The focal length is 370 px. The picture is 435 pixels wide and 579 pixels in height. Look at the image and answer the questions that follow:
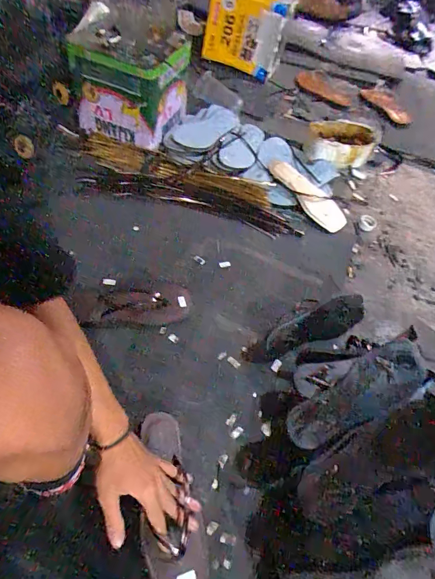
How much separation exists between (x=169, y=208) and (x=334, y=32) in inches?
53.85

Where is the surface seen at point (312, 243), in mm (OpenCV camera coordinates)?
(235, -114, 912)

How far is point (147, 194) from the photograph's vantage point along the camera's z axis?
0.91 m

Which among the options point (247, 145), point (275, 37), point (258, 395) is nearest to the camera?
point (258, 395)

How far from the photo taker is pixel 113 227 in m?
0.81

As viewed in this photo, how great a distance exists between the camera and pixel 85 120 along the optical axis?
0.96 meters

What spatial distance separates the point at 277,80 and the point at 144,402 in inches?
46.26

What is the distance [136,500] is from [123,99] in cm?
86.9

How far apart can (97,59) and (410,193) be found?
0.93 meters

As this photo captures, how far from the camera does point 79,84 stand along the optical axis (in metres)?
0.91

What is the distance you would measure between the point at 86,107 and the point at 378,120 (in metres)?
1.01

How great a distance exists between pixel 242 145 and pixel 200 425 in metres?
0.74

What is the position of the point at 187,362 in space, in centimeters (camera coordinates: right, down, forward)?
(-5.6, 13.5, 68.7)

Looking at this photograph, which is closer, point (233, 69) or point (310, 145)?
point (310, 145)

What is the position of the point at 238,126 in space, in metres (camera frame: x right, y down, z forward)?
(0.062, -0.477, 1.073)

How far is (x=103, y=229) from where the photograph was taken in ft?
2.61

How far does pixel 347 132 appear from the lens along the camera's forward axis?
111.4 centimetres

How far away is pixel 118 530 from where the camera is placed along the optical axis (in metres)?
0.47

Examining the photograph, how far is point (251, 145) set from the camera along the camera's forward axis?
1.02 metres

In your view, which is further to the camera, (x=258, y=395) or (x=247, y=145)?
(x=247, y=145)

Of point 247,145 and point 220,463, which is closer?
point 220,463

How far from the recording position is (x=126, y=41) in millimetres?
863

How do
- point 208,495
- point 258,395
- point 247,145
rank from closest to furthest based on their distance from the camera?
point 208,495
point 258,395
point 247,145
